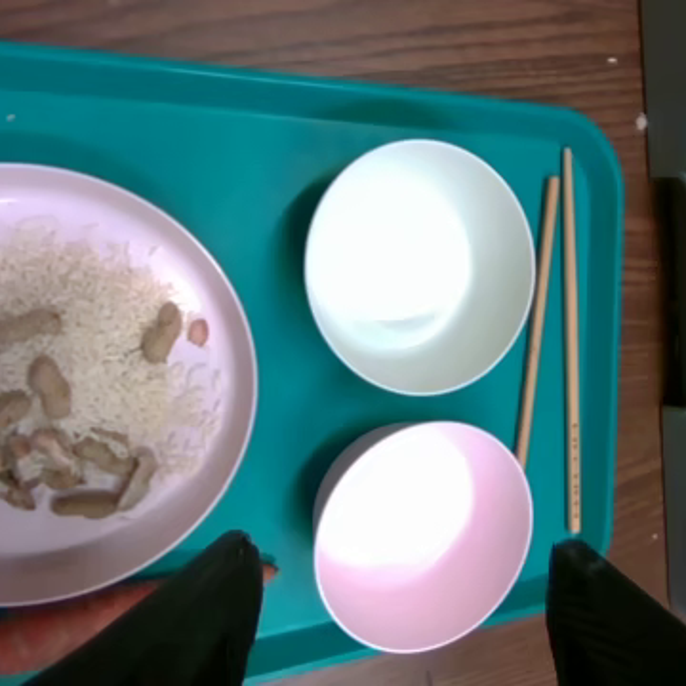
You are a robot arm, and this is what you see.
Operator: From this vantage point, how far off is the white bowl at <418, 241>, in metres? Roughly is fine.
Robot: 0.34 m.
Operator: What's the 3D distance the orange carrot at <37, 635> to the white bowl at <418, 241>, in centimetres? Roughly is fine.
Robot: 26 cm.
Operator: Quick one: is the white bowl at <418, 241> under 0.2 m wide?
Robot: Yes.
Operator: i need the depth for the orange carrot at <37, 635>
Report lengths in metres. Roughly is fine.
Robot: 0.26 m.
